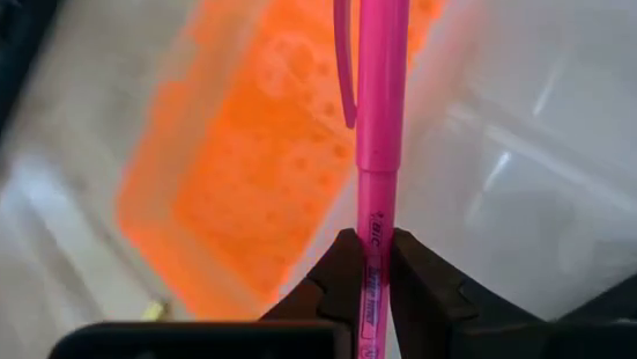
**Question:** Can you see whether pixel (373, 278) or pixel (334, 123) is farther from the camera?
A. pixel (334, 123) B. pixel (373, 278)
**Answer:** A.

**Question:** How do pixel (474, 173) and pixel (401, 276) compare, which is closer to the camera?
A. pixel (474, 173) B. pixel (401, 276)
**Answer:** B.

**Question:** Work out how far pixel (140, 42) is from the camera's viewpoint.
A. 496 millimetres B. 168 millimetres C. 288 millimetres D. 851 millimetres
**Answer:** C.

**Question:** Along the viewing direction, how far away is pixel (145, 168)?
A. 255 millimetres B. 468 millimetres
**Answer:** A.

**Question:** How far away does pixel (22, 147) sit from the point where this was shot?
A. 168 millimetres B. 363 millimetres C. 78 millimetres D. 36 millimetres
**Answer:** B.

